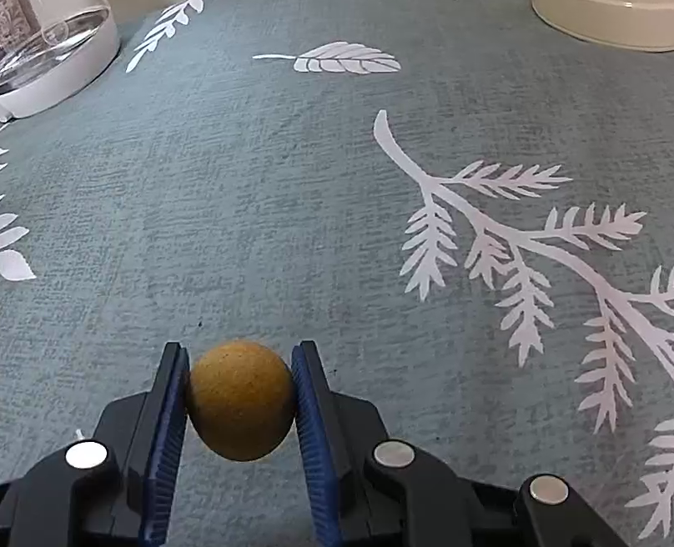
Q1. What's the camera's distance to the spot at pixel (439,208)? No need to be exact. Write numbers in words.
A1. eight inches

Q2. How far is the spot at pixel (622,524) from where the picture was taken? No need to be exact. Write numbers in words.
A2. four inches

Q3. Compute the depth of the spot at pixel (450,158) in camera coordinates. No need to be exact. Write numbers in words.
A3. eight inches

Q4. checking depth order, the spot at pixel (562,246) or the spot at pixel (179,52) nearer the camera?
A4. the spot at pixel (562,246)

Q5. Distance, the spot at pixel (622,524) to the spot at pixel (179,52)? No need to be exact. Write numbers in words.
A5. sixteen inches

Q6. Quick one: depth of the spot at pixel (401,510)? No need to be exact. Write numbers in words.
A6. three inches

